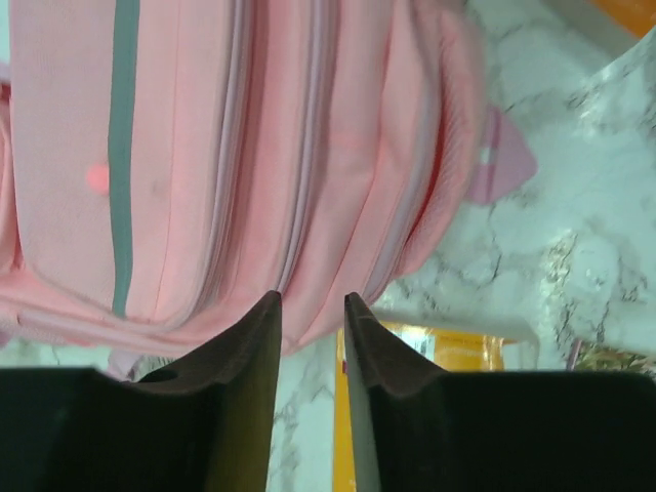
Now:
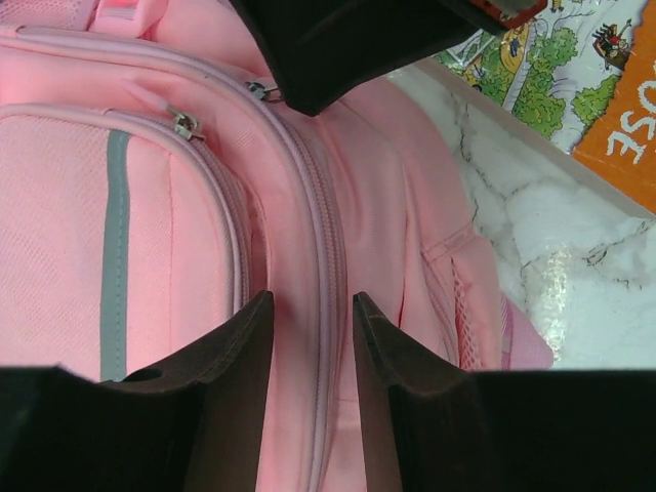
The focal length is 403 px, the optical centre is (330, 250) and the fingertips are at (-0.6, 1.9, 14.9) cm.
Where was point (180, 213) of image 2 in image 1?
out of view
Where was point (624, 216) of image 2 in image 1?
[607, 61]
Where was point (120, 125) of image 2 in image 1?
out of view
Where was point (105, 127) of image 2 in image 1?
out of view
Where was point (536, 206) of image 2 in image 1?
[525, 50]
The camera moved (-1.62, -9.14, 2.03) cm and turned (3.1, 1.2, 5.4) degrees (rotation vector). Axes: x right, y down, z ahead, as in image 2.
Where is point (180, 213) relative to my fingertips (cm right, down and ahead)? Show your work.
Match in image 1: out of view, so can't triangulate
Depth by eye ≈ 14.5 cm
Right of the camera = (x - centre x) × depth / focal length = (180 - 330) × 14.5 / 403 = -5.4 cm
Down from the camera = (y - centre y) × depth / focal length = (213 - 250) × 14.5 / 403 = -1.3 cm
Offset = (right, down, depth) - fingertips = (-5.4, -1.3, 14.5) - (-0.6, 1.9, 14.9) = (-4.8, -3.2, -0.4) cm
If I closed now, would that point be between the fingertips? no
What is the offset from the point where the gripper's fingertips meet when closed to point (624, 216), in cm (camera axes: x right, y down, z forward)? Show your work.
Match in image 1: (607, 61)
Lens distortion: small
Corrected for the turn = (607, 61) rotated by (-3.1, -1.2, -5.4) degrees = (571, 66)
Disparity in y = 66 - 216 = -150 px
Pixels from centre = 66 - 250 = -184 px
Depth = (focal length × move down - pixels from centre × move ahead) / disparity = (403 × (-9.14) - (-184) × 2.03) / (-150) = (-3683.42 - (-373.52)) / (-150) = -3309.9 / (-150) = 22.1 cm
Right of the camera ≈ 16.4 cm
Down from the camera ≈ -1.9 cm
Offset = (right, down, depth) - fingertips = (16.4, -1.9, 22.1) - (-0.6, 1.9, 14.9) = (17.0, -3.8, 7.2) cm
If I closed now, would that point be between the fingertips? no
